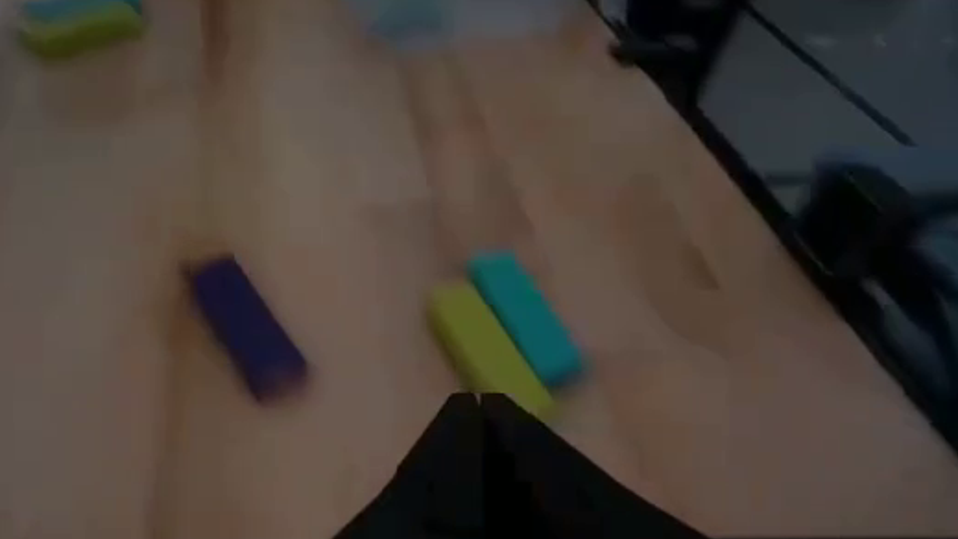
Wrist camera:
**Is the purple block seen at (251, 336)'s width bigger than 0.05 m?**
nope

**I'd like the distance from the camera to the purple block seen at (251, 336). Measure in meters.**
Somewhere near 0.254 m.

